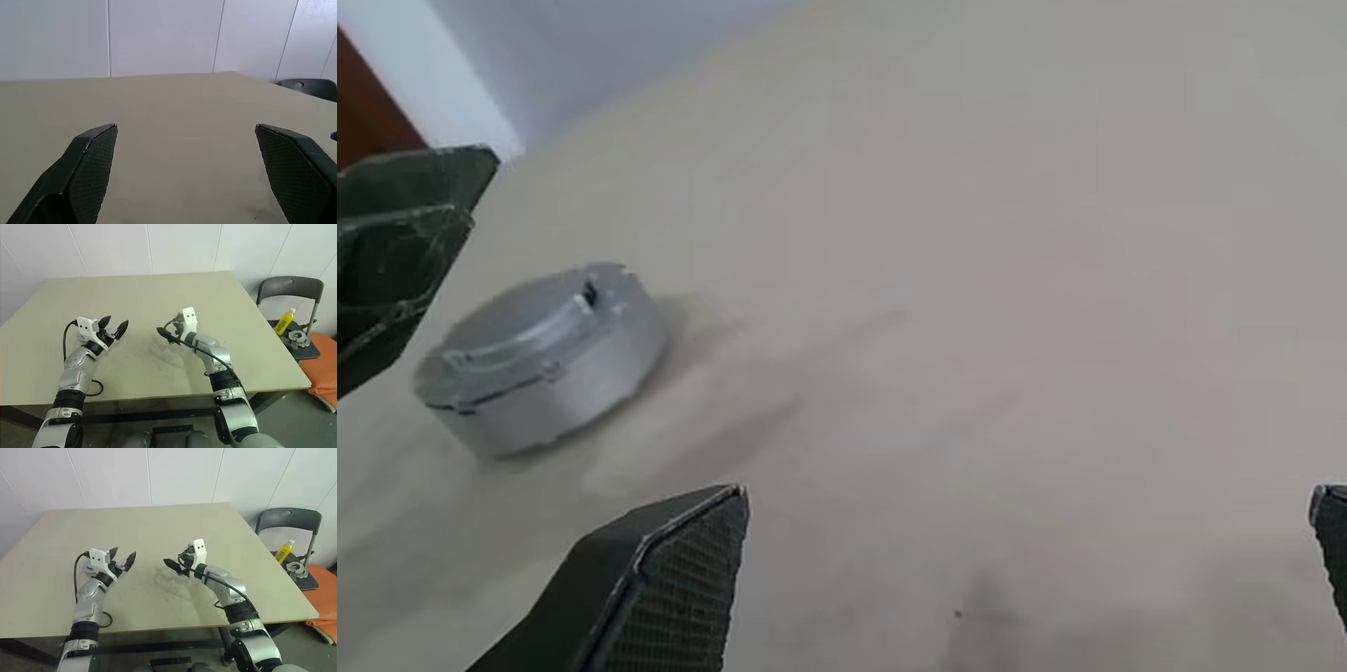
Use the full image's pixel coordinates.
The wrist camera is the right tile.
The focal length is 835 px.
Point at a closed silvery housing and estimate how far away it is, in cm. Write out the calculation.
Location: (543, 357)
Edges: (444, 423), (648, 291)
Apparent size = √((648 - 444)² + (423 - 291)²) = 243 px
Actual size ≈ 7.8 cm
Distance from the camera = focal length · actual size / apparent size = 835 · 7.8 / 243 = 26.8 cm
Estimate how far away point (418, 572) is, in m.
0.254
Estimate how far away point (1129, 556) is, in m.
0.176
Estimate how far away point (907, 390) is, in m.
0.250
